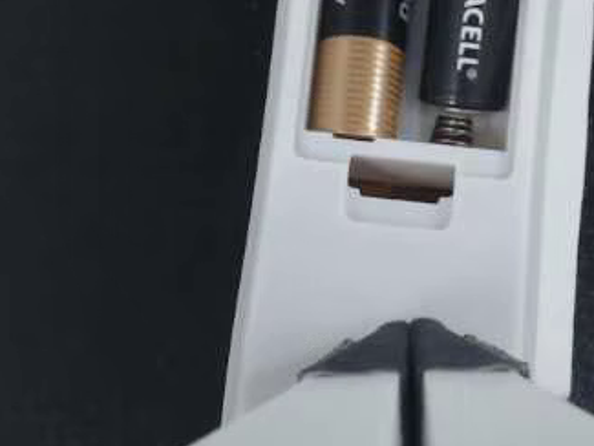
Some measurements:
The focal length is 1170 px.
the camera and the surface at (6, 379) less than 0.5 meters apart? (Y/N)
Y.

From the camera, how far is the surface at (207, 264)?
0.208 meters.

